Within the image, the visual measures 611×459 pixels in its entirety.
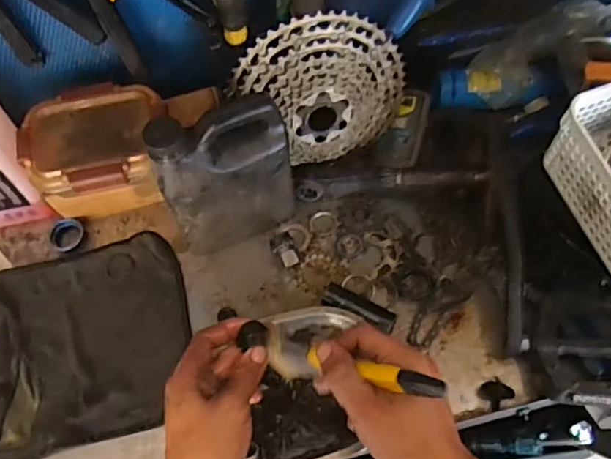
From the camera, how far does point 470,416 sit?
55.1 cm

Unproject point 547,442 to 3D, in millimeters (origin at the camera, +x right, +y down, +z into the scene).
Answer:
(274, 241, 633)

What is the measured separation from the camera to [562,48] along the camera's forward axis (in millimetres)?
646

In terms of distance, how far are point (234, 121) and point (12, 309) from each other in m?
0.34

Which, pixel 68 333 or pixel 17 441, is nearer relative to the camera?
pixel 17 441

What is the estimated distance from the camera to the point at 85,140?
22.96 inches

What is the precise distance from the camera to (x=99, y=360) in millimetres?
582

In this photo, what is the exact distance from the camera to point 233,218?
23.67 inches

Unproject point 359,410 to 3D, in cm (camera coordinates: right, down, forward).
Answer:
(3.9, 13.1, 40.2)

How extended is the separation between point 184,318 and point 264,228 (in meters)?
0.14

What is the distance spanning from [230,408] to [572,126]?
37.1cm

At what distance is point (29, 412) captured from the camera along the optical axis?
56.1 cm

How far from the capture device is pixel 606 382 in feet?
1.72

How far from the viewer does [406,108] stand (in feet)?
2.20

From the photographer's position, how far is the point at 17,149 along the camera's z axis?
1.846 feet

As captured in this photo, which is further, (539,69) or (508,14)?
(539,69)

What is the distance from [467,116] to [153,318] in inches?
17.19

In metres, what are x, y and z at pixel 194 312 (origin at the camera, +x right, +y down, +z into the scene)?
(-0.122, 0.091, 0.615)

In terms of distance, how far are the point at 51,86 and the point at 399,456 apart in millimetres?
495

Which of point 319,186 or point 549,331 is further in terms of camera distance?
point 319,186

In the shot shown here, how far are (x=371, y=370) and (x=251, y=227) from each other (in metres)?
0.28

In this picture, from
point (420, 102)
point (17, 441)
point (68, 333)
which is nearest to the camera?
point (17, 441)

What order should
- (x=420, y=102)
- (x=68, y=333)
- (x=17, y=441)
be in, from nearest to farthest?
(x=17, y=441) → (x=68, y=333) → (x=420, y=102)
